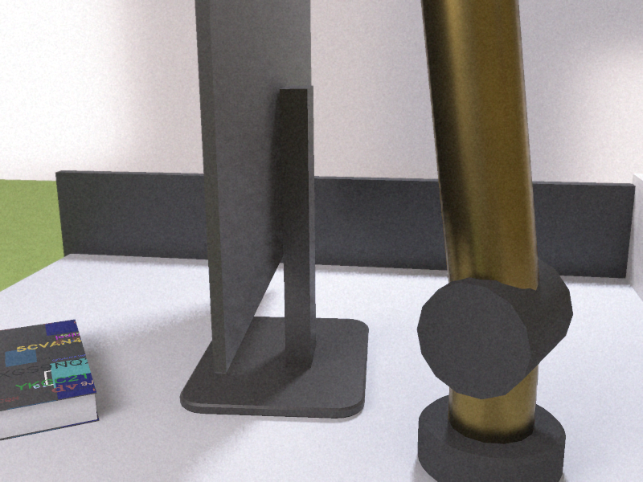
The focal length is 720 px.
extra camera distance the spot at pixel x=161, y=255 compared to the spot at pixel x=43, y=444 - 53 centimetres
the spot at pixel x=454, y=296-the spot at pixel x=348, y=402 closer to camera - The spot at pixel x=454, y=296
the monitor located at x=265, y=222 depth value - 59 centimetres
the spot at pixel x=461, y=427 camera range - 54 centimetres
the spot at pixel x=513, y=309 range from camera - 48 centimetres
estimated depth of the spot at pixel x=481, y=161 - 48 centimetres
